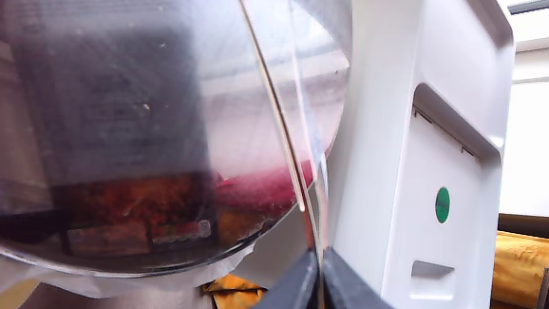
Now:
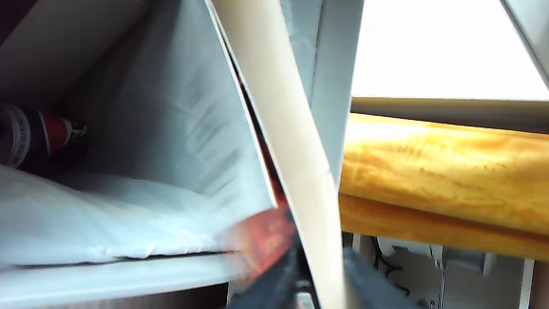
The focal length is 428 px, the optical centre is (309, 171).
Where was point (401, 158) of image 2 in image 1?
[517, 265]
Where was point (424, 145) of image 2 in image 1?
[536, 256]
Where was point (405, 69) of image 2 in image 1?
[514, 194]
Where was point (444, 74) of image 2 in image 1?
[548, 200]
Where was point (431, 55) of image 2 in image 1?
[537, 184]
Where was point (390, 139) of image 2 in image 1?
[507, 249]
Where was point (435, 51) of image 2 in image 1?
[540, 182]
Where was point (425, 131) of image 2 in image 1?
[537, 245]
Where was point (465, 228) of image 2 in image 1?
out of view
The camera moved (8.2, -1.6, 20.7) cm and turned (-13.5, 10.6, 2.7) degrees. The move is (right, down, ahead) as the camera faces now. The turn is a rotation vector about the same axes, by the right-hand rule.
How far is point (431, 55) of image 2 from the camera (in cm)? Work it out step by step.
Match in image 1: (537, 184)
Lens distortion: small
Corrected for the turn = (537, 184) rotated by (13.5, -10.6, -2.7) degrees = (445, 76)
Parallax in y = 76 − 55 = 21 px
Pixels from centre = 76 − 171 = -95 px
Depth = (focal length × move down − pixels from centre × move ahead) / parallax = (428 × (-1.6) − (-95) × 20.7) / 21 = (-684.8 − (-1966.5)) / 21 = 1281.7 / 21 = 61.0 cm
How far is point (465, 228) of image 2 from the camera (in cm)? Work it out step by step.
Match in image 1: out of view, so can't triangulate
Depth ≈ 53.0 cm
